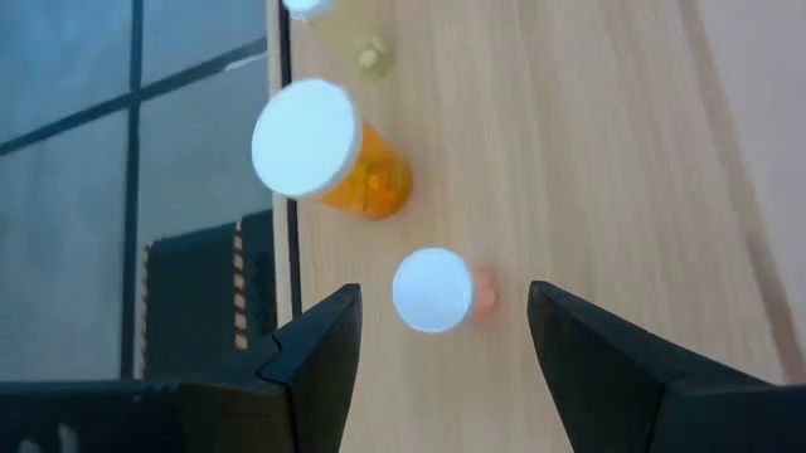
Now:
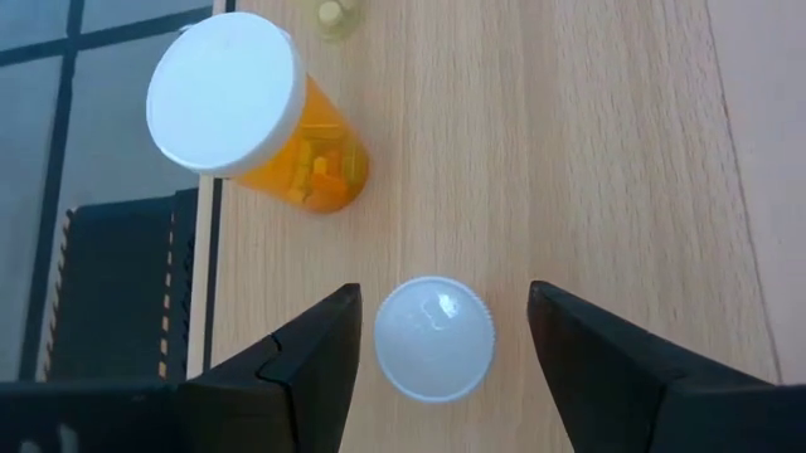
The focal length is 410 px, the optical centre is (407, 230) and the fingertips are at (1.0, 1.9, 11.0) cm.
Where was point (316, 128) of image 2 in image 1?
[369, 154]
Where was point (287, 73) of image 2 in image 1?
[348, 120]
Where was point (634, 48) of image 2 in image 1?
[622, 53]
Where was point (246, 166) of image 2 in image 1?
[325, 190]
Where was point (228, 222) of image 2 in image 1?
[305, 234]
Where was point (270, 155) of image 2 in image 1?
[340, 180]
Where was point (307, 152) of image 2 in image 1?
[363, 172]
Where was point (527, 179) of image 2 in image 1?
[542, 179]
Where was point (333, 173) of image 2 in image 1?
[384, 186]
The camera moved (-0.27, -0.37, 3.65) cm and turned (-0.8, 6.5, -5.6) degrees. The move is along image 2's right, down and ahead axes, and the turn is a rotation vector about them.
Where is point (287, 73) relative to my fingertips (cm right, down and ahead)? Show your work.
Match in image 1: (348, 120)
Lens distortion: small
With the camera's turn undone = (348, 120) rotated by (0.8, -6.5, 5.6) degrees = (311, 104)
Parallax in y = 104 - 73 = 31 px
Pixels from centre = 104 - 230 = -126 px
Depth = (focal length × move down - pixels from centre × move ahead) / parallax = (410 × (-0.37) - (-126) × 3.65) / 31 = (-151.7 - (-459.9)) / 31 = 308.2 / 31 = 9.9 cm
Right of the camera = (x - centre x) × depth / focal length = (287 - 407) × 9.9 / 410 = -2.9 cm
Down from the camera = (y - centre y) × depth / focal length = (73 - 230) × 9.9 / 410 = -3.8 cm
Offset = (right, down, depth) - fingertips = (-2.9, -3.8, 9.9) - (1.0, 1.9, 11.0) = (-3.9, -5.7, -1.1) cm
Would the fingertips close on that exact spot? no
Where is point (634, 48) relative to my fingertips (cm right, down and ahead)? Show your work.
Match in image 1: (622, 53)
Lens distortion: small
With the camera's turn undone = (622, 53) rotated by (0.8, -6.5, 5.6) degrees = (582, 74)
Parallax in x = 582 - 634 = -52 px
Pixels from centre = 582 - 407 = 175 px
Depth = (focal length × move right - pixels from centre × move ahead) / parallax = (410 × (-0.27) - 175 × 3.65) / (-52) = (-110.7 - 638.75) / (-52) = -749.45 / (-52) = 14.4 cm
Right of the camera ≈ 8.1 cm
Down from the camera ≈ -6.5 cm
Offset = (right, down, depth) - fingertips = (8.1, -6.5, 14.4) - (1.0, 1.9, 11.0) = (7.1, -8.4, 3.4) cm
Would the fingertips close on that exact spot? no
